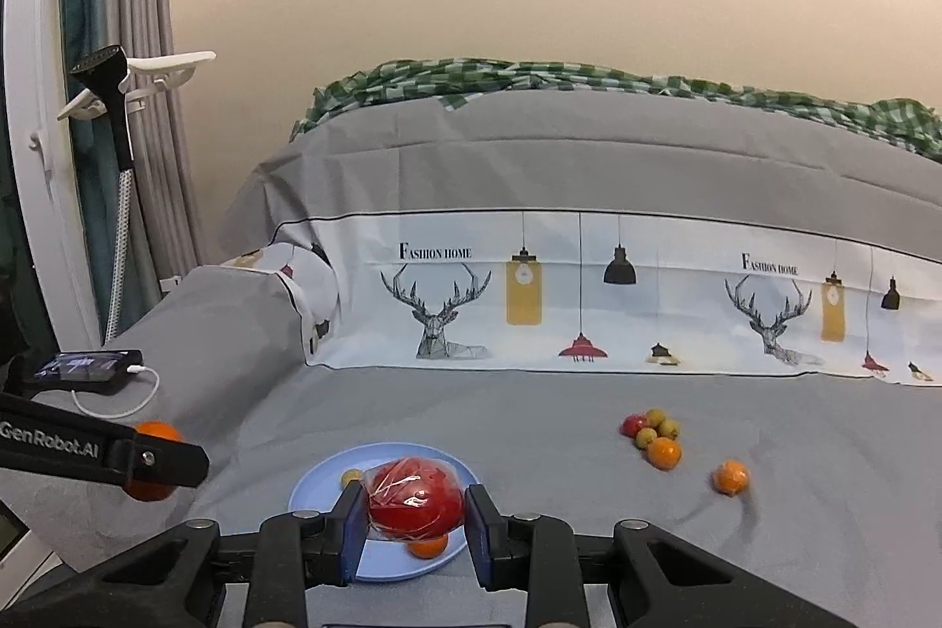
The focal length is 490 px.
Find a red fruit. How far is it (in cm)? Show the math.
Position in the image: (414, 494)
Opposite edges: (410, 457), (420, 540)
Size in pixels = √((420 − 410)² + (540 − 457)²) = 84 px
True size ≈ 2.4 cm
Distance from the camera = focal length × true size ÷ size in pixels = 490 × 2.4 ÷ 84 = 14.0 cm
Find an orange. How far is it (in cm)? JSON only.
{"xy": [662, 453], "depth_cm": 50.4}
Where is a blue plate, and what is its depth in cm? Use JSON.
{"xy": [385, 562], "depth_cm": 43.1}
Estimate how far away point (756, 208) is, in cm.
65.9
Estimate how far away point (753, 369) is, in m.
0.66
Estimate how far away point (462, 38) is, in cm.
80.7
